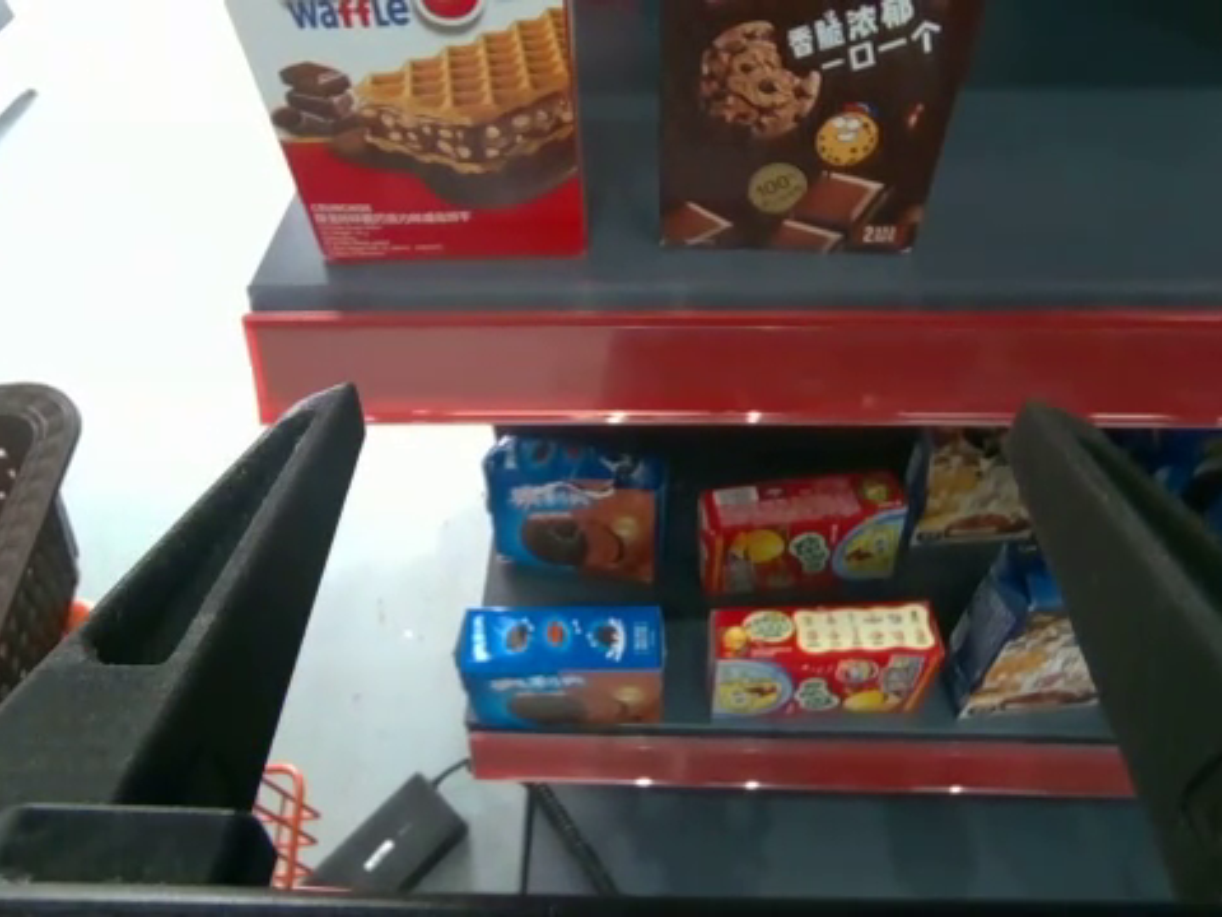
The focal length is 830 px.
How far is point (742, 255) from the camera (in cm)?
27.3
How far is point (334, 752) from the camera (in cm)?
108.9
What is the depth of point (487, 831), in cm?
98.1
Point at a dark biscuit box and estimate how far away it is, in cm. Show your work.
Pixel: (808, 80)
Endpoints: (663, 126), (945, 126)
Size in pixels = 945 - 663 = 282 px
Actual size ≈ 8.1 cm
Depth = focal length × actual size / size in pixels = 830 × 8.1 / 282 = 23.8 cm
